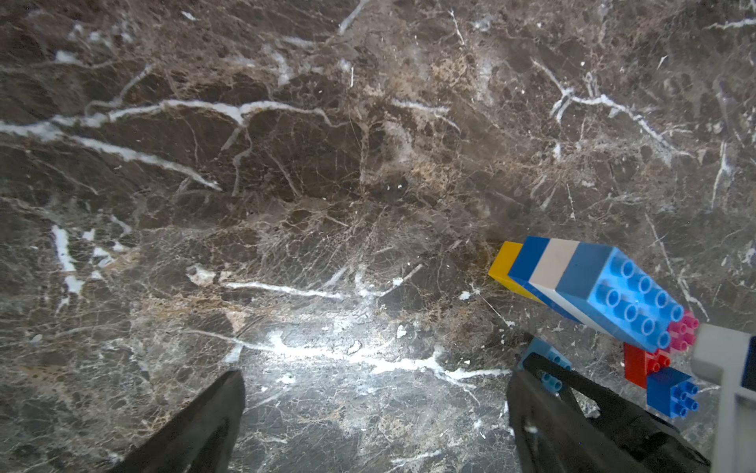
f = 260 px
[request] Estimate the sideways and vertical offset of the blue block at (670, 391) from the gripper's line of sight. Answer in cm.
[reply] 28.4 cm to the right, then 14.9 cm down
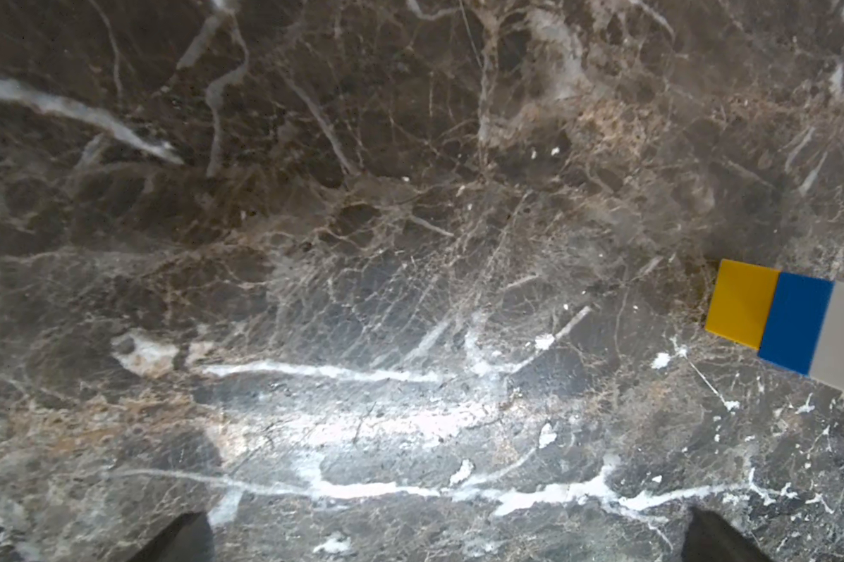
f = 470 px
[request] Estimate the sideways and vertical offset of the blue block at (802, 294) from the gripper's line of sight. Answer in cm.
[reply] 12.7 cm to the right, then 0.6 cm up
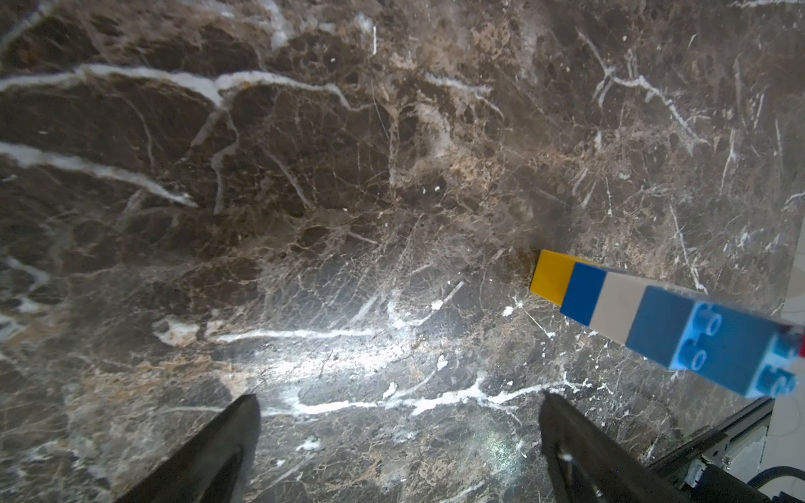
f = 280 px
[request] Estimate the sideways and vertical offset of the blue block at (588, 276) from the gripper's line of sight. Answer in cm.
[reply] 11.2 cm to the right, then 0.1 cm up
